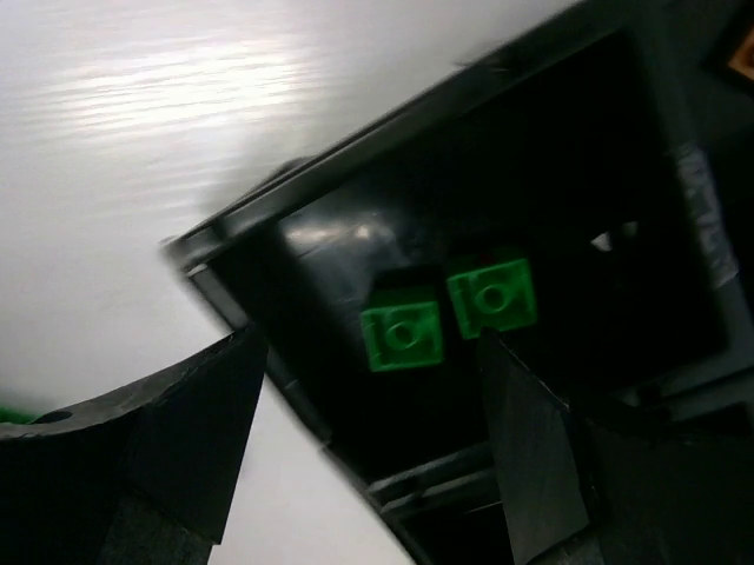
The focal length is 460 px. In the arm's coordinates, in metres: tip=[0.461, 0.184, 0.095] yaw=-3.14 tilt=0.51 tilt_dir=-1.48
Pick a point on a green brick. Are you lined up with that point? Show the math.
Green brick: at (402, 328)
Where the gripper would land: (384, 263)
Offset right in the image ~ 0.009 m
Offset up in the image ~ -0.023 m
Image right, in the arm's axes = (cos(yaw), sin(yaw)) = (cos(-3.14), sin(-3.14)) = (-1.000, -0.002)
Image up, in the arm's axes = (-sin(yaw), cos(yaw)) = (0.002, -1.000)
Move = offset right * image right + offset up * image up = 0.009 * (-1.000, -0.002) + (-0.023) * (0.002, -1.000) = (-0.009, 0.023) m
Target = tip + move = (0.461, 0.184) + (-0.009, 0.023) = (0.452, 0.207) m
Distance to move = sqrt((-0.009)**2 + 0.023**2) = 0.025 m
Lined up (within 0.02 m)? 0.025 >= 0.02, so no
